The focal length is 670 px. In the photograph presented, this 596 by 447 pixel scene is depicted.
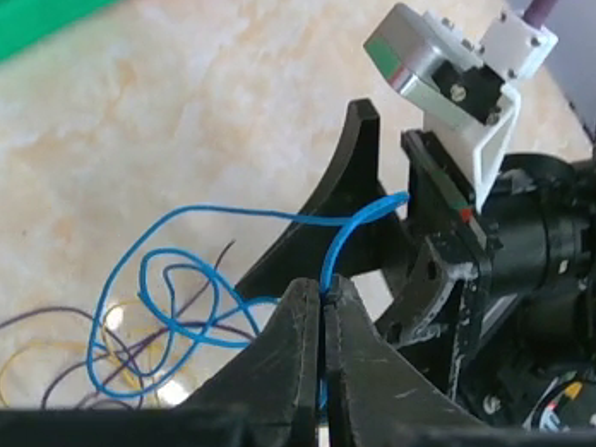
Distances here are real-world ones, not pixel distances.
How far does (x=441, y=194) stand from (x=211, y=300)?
0.673 feet

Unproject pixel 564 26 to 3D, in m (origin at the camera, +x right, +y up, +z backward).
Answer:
(0.296, 0.219, -0.727)

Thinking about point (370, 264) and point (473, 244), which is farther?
point (370, 264)

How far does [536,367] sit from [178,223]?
31.4cm

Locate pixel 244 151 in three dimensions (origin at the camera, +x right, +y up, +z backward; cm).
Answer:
(-3.7, 5.0, -46.5)

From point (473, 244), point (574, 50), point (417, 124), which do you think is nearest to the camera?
point (473, 244)

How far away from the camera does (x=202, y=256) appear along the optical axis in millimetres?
428

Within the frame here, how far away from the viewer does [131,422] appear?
35mm

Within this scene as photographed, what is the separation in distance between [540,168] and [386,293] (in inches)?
8.54

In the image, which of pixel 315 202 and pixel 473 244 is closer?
pixel 473 244

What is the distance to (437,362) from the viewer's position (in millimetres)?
265

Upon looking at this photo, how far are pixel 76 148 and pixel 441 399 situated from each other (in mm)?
361

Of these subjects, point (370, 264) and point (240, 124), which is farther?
point (240, 124)

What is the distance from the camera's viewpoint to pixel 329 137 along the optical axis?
1.668 ft

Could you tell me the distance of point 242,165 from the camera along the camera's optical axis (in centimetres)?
46.1

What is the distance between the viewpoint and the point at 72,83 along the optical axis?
41.2 cm

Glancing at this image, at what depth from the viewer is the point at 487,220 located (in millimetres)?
258

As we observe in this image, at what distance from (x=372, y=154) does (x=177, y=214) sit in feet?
0.51

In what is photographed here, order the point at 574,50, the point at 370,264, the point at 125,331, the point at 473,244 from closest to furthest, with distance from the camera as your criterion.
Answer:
1. the point at 473,244
2. the point at 370,264
3. the point at 125,331
4. the point at 574,50

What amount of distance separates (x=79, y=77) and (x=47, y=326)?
0.501 feet

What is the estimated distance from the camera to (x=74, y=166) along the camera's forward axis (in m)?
0.40

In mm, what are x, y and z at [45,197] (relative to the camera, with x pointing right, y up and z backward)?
(-144, 15, -386)

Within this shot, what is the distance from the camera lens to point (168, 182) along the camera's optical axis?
1.406ft
